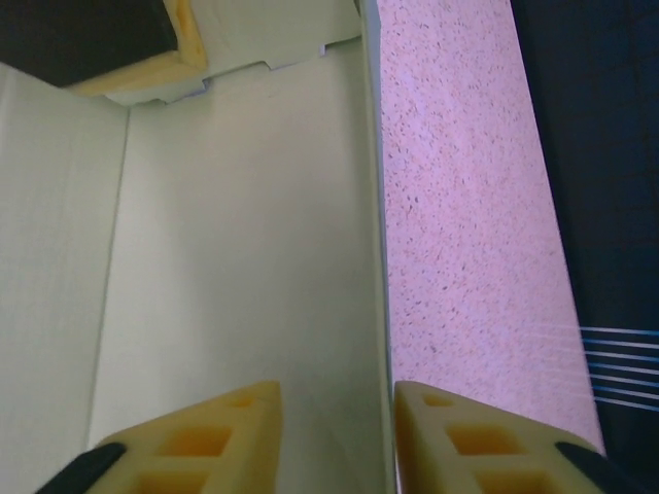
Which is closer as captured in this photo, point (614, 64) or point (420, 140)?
point (420, 140)

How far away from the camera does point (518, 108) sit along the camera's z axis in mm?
417

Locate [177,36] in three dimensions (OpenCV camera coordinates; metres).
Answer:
(-0.038, -0.053, 0.099)

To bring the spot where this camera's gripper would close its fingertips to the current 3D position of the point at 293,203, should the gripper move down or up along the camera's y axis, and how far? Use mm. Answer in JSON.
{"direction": "up", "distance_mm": 50}

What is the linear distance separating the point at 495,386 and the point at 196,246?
0.31 metres

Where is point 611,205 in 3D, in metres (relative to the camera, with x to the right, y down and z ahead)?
(0.317, -0.052, 0.451)

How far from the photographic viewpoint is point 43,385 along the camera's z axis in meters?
0.13

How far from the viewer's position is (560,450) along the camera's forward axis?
6.1 cm

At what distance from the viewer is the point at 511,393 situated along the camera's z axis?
373mm

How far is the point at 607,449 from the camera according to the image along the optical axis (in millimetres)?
569

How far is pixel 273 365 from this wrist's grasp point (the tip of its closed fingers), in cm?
3.0

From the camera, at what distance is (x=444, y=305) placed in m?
0.30

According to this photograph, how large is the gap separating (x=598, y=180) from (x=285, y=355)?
1.550ft

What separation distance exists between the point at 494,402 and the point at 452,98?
0.26m

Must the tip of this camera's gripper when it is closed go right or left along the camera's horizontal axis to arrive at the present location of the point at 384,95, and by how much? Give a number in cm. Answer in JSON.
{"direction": "right", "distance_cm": 3.5}

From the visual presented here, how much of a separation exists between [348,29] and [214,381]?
0.374ft

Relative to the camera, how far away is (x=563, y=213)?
0.49 metres

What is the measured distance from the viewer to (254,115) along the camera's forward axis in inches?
5.34

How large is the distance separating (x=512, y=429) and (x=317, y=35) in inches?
4.55

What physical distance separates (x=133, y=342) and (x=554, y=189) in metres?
0.49

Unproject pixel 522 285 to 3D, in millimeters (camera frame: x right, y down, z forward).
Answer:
(191, 34, 401)

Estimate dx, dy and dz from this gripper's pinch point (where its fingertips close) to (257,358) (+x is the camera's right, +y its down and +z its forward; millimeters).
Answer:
(-23, -3, 26)

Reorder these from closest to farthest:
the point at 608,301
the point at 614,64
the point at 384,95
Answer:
the point at 384,95 < the point at 614,64 < the point at 608,301

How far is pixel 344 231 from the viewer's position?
11.9 cm

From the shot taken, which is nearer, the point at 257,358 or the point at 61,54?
the point at 61,54

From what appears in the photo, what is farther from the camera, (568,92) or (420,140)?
(568,92)

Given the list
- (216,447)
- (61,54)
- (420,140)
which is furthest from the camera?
(420,140)
